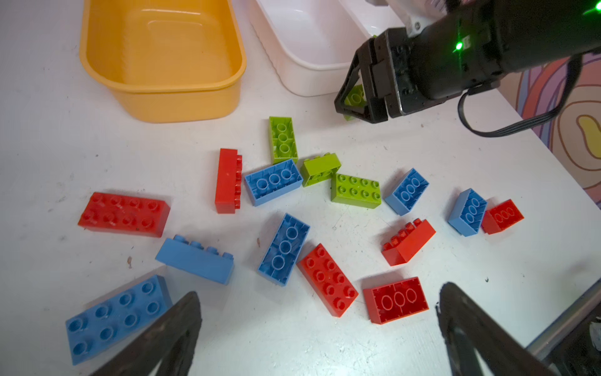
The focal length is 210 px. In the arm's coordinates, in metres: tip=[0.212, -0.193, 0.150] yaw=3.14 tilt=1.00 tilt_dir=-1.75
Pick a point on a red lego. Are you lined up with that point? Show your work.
Red lego: pixel (336, 293)
Spot straight below the gripper: (264, 308)
Error right in the image ≈ 0.071 m
Error up in the image ≈ 0.013 m
Image right, in the arm's axes = (cos(yaw), sin(yaw)) = (cos(3.14), sin(3.14)) = (-1.000, 0.002)
Image up, in the arm's axes = (-sin(yaw), cos(yaw)) = (-0.002, -1.000)
Move = error right * image right + error up * image up = 0.071 * (-1.000, 0.002) + 0.013 * (-0.002, -1.000) = (-0.071, -0.013) m
Target = tip + move = (0.212, -0.193) + (-0.071, -0.013) = (0.141, -0.206) m
Distance to move = sqrt((-0.071)^2 + (-0.013)^2) = 0.072 m
Lined up (within 0.02 m)? 0.072 >= 0.02, so no
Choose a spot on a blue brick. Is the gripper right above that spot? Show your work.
Blue brick: pixel (122, 315)
Spot straight below the gripper: (264, 308)
Error right in the image ≈ -0.117 m
Error up in the image ≈ -0.003 m
Image right, in the arm's axes = (cos(yaw), sin(yaw)) = (cos(3.14), sin(3.14)) = (-1.000, 0.002)
Image up, in the arm's axes = (-sin(yaw), cos(yaw)) = (-0.002, -1.000)
Move = error right * image right + error up * image up = -0.117 * (-1.000, 0.002) + (-0.003) * (-0.002, -1.000) = (0.117, 0.003) m
Target = tip + move = (0.212, -0.193) + (0.117, 0.003) = (0.329, -0.190) m
Distance to move = sqrt(0.117^2 + 0.003^2) = 0.117 m
Lined up (within 0.02 m)? 0.117 >= 0.02, so no
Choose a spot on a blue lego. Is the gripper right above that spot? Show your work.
Blue lego: pixel (182, 255)
Spot straight below the gripper: (264, 308)
Error right in the image ≈ -0.080 m
Error up in the image ≈ 0.041 m
Image right, in the arm's axes = (cos(yaw), sin(yaw)) = (cos(3.14), sin(3.14)) = (-1.000, 0.002)
Image up, in the arm's axes = (-sin(yaw), cos(yaw)) = (-0.002, -1.000)
Move = error right * image right + error up * image up = -0.080 * (-1.000, 0.002) + 0.041 * (-0.002, -1.000) = (0.080, -0.041) m
Target = tip + move = (0.212, -0.193) + (0.080, -0.041) = (0.292, -0.234) m
Distance to move = sqrt(0.080^2 + (-0.041)^2) = 0.090 m
Lined up (within 0.02 m)? 0.090 >= 0.02, so no
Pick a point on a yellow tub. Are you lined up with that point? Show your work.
Yellow tub: pixel (161, 50)
Spot straight below the gripper: (264, 308)
Error right in the image ≈ -0.181 m
Error up in the image ≈ 0.323 m
Image right, in the arm's axes = (cos(yaw), sin(yaw)) = (cos(3.14), sin(3.14)) = (-1.000, 0.002)
Image up, in the arm's axes = (-sin(yaw), cos(yaw)) = (-0.002, -1.000)
Move = error right * image right + error up * image up = -0.181 * (-1.000, 0.002) + 0.323 * (-0.002, -1.000) = (0.180, -0.323) m
Target = tip + move = (0.212, -0.193) + (0.180, -0.323) = (0.392, -0.516) m
Distance to move = sqrt(0.180^2 + (-0.323)^2) = 0.370 m
Lined up (within 0.02 m)? 0.370 >= 0.02, so no
